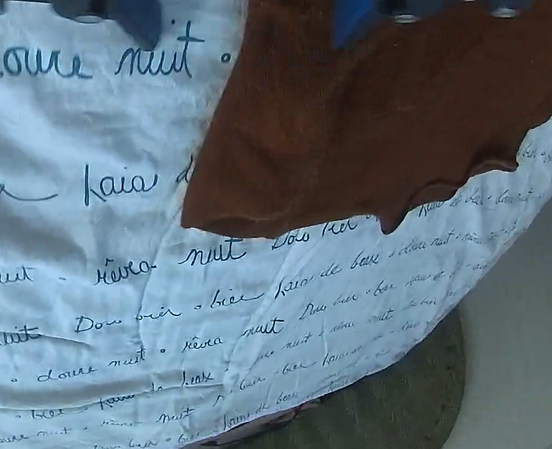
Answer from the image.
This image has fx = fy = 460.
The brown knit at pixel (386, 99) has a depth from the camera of 24.0 cm.
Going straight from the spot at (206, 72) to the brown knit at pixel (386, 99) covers 11.0 cm.
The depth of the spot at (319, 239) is 34.3 cm.
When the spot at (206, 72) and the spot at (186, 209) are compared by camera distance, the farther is the spot at (186, 209).
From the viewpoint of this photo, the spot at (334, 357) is 58.5 cm away.
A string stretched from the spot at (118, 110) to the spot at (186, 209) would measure 7.0 cm.
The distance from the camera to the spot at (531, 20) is 26.1 cm.
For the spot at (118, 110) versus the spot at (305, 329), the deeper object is the spot at (305, 329).
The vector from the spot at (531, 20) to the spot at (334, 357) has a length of 45.9 cm.
